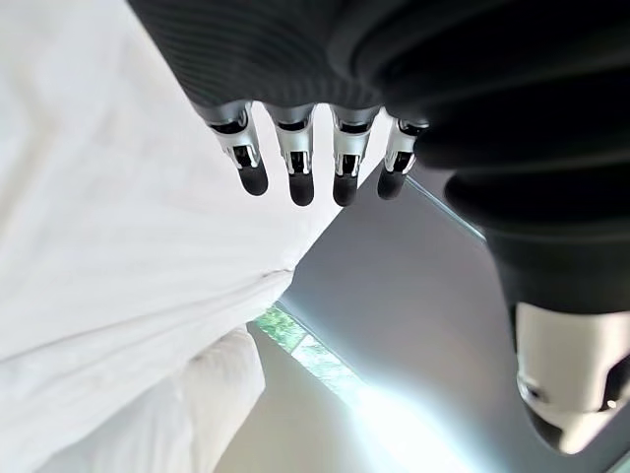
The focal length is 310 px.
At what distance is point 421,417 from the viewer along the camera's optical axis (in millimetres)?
1527

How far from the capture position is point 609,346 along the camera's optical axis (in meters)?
0.061

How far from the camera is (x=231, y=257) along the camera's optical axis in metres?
0.545

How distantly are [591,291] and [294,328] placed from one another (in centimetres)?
160.2

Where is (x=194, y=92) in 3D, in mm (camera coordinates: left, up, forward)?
(34, 44, 84)

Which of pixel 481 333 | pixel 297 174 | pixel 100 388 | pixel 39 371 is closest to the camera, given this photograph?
pixel 297 174

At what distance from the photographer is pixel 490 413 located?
145.2 centimetres

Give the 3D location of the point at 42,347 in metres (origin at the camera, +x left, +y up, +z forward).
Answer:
(0.281, -0.094, 0.310)

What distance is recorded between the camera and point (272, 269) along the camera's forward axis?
2.625ft

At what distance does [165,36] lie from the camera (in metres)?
0.068

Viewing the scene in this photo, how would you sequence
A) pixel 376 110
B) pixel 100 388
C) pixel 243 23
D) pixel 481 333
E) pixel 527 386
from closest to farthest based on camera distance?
1. pixel 243 23
2. pixel 527 386
3. pixel 376 110
4. pixel 100 388
5. pixel 481 333

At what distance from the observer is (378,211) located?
1398 millimetres

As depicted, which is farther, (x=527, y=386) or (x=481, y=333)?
(x=481, y=333)

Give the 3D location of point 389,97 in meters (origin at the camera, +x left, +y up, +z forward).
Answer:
(-0.014, 0.032, 0.063)

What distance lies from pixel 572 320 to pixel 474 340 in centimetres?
154.4

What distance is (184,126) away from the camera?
0.961 ft

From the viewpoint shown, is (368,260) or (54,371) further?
(368,260)

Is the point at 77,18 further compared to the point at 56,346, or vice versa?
the point at 56,346

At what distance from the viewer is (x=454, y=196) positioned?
72 millimetres

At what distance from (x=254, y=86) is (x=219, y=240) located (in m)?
0.417

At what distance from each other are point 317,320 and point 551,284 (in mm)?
1532

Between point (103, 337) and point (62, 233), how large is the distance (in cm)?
18.5

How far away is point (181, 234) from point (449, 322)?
4.369ft
